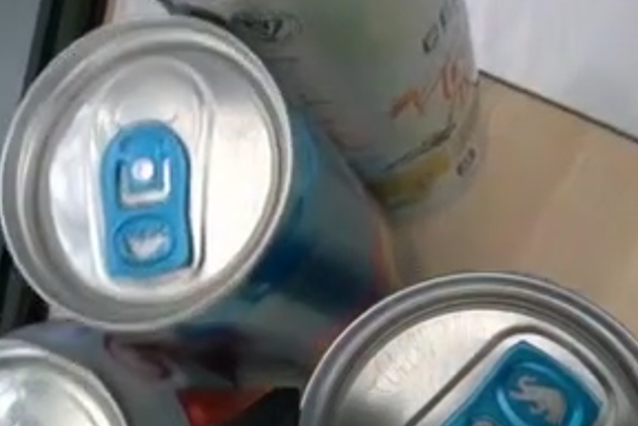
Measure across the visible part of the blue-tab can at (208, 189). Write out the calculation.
Actual size: about 4.8 cm
Edge pixels: (69, 313), (296, 112)
Apparent size = sqrt((296 - 69)^2 + (313 - 112)^2) = 303 px
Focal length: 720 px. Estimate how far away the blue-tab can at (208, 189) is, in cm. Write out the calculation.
Depth = focal length * actual size / apparent size = 720 * 4.8 / 303 = 11.4 cm
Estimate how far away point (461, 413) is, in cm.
9.2
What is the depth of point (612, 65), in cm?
28.0
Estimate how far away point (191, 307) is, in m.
0.111
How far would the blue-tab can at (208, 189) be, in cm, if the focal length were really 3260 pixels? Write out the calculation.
Depth = focal length * actual size / apparent size = 3260 * 4.8 / 303 = 51.6 cm
